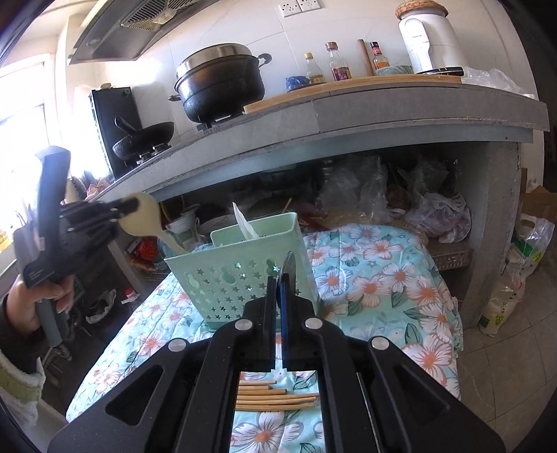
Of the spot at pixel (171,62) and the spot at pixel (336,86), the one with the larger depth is the spot at pixel (171,62).
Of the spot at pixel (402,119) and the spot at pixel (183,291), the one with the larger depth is the spot at pixel (183,291).
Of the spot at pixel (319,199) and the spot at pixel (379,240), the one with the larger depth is the spot at pixel (319,199).
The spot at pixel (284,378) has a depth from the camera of 19.6 cm.
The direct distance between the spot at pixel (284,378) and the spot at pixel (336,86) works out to 41.0 cm.
